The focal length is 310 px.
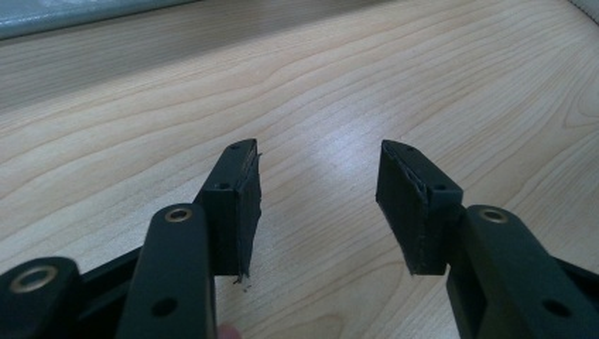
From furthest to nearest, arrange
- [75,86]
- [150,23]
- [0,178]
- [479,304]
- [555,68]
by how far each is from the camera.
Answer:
[555,68]
[150,23]
[75,86]
[0,178]
[479,304]

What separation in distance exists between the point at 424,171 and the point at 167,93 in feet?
0.436

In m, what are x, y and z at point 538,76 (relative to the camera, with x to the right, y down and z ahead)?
(0.193, -0.075, 0.245)

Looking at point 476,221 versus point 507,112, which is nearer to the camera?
point 476,221

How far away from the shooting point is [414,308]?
134mm

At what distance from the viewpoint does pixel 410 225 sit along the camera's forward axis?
0.086 metres

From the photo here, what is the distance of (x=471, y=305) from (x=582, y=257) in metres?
0.155

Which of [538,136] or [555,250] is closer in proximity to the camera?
[555,250]

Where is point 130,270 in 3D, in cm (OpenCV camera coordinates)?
(-3.9, 2.3, 7.0)

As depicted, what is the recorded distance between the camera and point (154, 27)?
17.9 cm

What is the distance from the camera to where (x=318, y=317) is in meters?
0.124

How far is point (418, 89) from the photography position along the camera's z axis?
0.204 meters

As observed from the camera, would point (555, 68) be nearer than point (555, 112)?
No

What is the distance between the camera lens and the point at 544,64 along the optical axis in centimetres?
25.6

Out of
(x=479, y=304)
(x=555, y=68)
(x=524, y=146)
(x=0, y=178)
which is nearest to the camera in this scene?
(x=479, y=304)

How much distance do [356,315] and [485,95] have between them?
18.2 cm

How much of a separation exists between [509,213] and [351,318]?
0.079 m

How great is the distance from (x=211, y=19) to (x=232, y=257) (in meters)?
0.167

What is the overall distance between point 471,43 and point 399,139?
135mm

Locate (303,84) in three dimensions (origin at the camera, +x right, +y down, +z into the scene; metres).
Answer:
(0.002, -0.051, 0.184)

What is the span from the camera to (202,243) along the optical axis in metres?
0.065

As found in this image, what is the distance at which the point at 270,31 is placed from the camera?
7.85 inches

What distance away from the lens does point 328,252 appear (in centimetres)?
13.8
